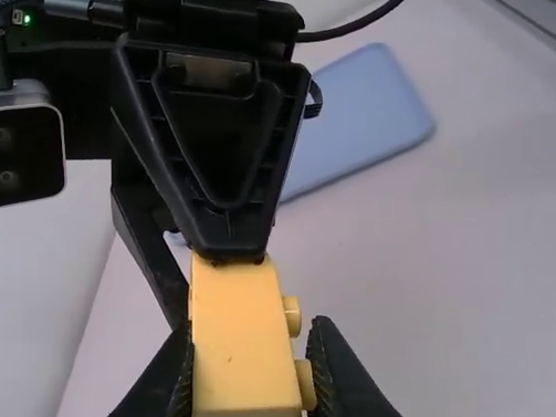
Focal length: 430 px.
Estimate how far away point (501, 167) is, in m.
0.414
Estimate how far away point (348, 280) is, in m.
0.420
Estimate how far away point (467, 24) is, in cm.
61.3
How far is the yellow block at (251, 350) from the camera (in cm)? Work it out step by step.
Actual size ≈ 1.9 cm
Endpoints: (193, 351), (291, 350)
Size in pixels = √((291 − 193)² + (351 − 350)²) = 98 px
Distance from the camera = focal length × actual size ÷ size in pixels = 430 × 1.9 ÷ 98 = 8.3 cm
